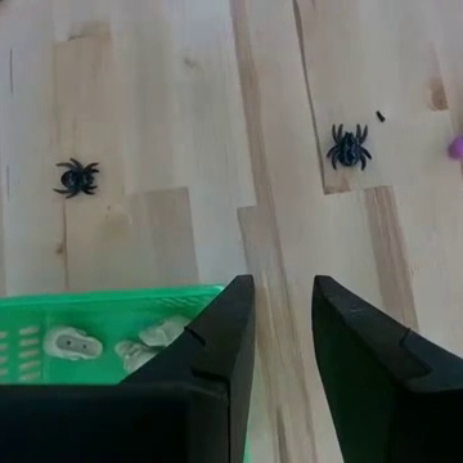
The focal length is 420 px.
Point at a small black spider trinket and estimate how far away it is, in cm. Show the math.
Position in the image: (79, 175)
Endpoints: (75, 194), (78, 162)
Apparent size = √((78 - 75)² + (194 - 162)²) = 32 px
True size ≈ 2.2 cm
Distance = focal length · true size / apparent size = 420 · 2.2 / 32 = 28.9 cm
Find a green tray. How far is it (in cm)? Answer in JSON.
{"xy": [7, 323], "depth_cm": 24.2}
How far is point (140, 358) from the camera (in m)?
0.25
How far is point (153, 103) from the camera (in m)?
0.29
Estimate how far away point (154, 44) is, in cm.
29.3
